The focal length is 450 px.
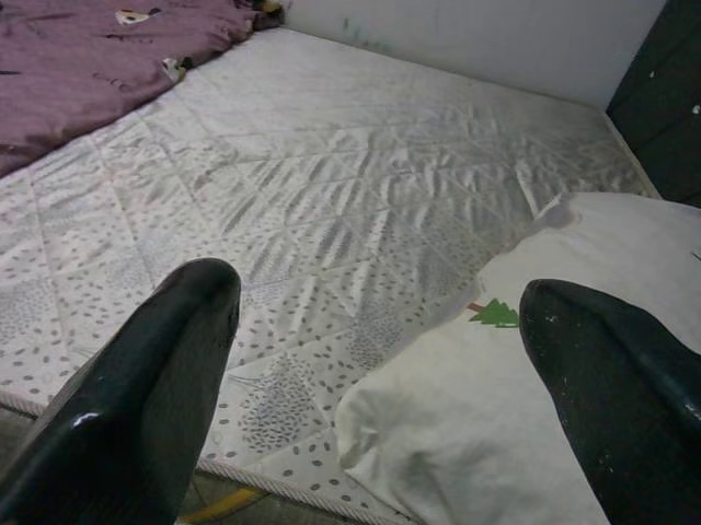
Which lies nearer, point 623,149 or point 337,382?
point 337,382

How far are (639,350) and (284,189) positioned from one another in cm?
68.6

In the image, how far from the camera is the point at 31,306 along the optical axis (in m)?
0.474

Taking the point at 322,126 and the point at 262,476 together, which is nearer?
the point at 262,476

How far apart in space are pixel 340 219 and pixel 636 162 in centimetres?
80.8

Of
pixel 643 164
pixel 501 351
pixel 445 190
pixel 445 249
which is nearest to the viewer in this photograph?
pixel 501 351

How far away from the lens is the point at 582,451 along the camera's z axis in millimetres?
80

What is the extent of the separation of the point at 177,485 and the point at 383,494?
358 mm

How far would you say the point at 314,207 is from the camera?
701mm

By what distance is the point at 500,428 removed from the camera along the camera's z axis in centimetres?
33.4

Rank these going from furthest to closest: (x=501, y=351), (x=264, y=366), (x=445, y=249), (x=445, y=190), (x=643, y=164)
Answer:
(x=643, y=164) > (x=445, y=190) > (x=445, y=249) > (x=264, y=366) > (x=501, y=351)

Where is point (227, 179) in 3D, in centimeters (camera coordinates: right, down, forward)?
(-20.0, -13.1, 71.4)

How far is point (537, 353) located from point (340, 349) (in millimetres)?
420

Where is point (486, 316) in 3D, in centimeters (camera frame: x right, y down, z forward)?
(12.1, 5.0, 40.5)

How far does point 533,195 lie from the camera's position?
871 mm

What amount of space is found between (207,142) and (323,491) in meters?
0.618

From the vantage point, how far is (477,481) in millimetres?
333

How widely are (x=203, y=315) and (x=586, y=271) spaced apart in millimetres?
439

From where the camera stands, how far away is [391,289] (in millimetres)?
596

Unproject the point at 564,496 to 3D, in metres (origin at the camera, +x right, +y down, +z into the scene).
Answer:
(0.146, 0.161, 0.306)

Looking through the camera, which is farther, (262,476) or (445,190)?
(445,190)

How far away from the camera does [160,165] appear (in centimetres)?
71.1

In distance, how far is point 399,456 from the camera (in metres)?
0.372
